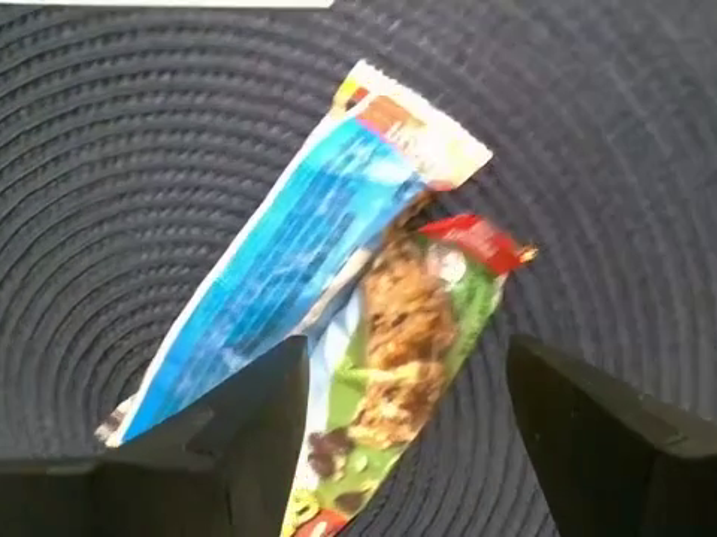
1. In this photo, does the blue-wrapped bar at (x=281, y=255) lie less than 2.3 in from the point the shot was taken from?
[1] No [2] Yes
[1]
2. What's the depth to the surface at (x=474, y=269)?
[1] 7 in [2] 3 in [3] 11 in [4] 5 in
[4]
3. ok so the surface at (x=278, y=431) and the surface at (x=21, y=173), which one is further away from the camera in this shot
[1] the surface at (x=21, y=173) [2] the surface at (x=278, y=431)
[1]
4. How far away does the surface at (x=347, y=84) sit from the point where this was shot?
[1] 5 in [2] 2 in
[1]
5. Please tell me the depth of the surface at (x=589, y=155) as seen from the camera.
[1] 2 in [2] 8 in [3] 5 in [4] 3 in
[3]
